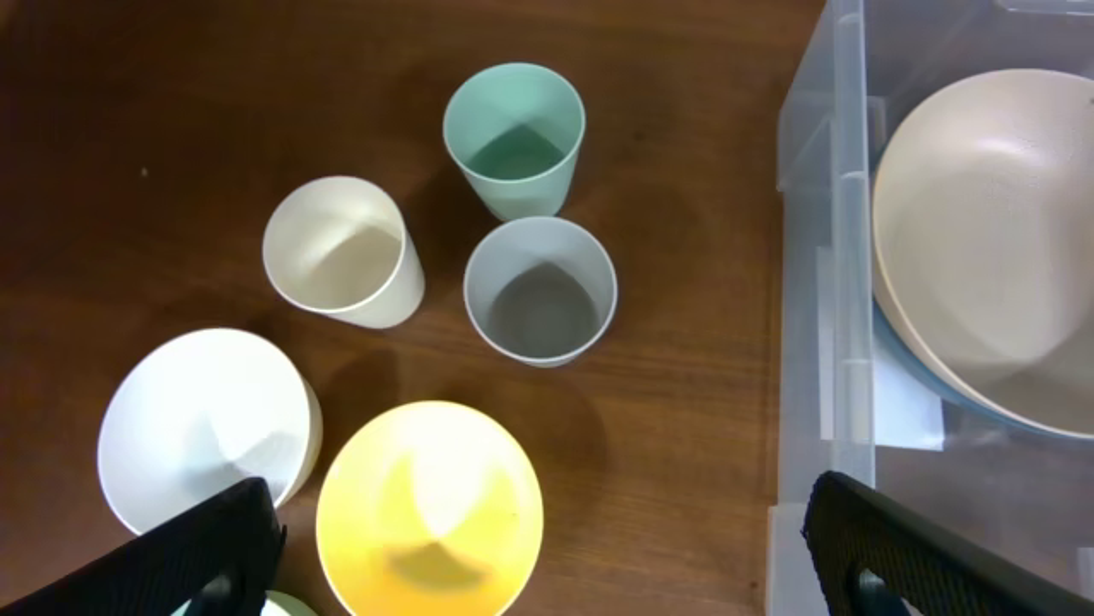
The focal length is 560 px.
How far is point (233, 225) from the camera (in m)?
0.394
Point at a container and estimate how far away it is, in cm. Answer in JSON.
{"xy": [997, 481], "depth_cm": 32.4}
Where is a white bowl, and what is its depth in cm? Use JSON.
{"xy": [214, 420], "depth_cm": 35.5}
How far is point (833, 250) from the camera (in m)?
0.241
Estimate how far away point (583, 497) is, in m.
0.335
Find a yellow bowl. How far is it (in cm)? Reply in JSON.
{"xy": [431, 502], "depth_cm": 33.3}
